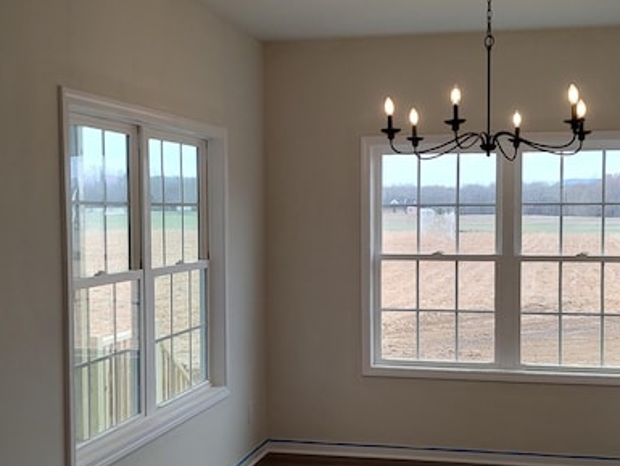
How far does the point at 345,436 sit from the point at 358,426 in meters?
0.11

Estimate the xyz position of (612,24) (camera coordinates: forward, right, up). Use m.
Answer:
(4.95, 1.76, 1.21)

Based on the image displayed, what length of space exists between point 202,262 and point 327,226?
1044 mm

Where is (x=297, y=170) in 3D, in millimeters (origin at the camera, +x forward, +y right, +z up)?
(5497, -81, 401)

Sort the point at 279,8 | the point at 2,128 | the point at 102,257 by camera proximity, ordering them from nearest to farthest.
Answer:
the point at 2,128
the point at 102,257
the point at 279,8

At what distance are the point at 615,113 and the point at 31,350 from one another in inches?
141

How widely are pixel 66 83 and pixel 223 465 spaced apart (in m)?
2.47

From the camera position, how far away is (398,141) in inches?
209

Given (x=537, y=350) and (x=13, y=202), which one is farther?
(x=537, y=350)

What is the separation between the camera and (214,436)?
4.73m

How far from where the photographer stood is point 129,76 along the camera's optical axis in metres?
3.76

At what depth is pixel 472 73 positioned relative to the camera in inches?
206

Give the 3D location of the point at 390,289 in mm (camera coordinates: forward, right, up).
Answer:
(5448, 518, -363)

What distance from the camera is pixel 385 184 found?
5454mm

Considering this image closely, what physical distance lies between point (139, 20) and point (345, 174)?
6.35 ft

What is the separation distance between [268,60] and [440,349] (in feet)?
7.03

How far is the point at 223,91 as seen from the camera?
190 inches

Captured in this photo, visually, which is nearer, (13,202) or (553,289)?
(13,202)

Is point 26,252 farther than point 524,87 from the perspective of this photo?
No

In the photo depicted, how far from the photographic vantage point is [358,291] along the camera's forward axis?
5.40 m

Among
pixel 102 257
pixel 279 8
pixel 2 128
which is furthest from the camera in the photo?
pixel 279 8

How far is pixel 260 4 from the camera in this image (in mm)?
4496

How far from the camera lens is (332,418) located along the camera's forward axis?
18.0 ft
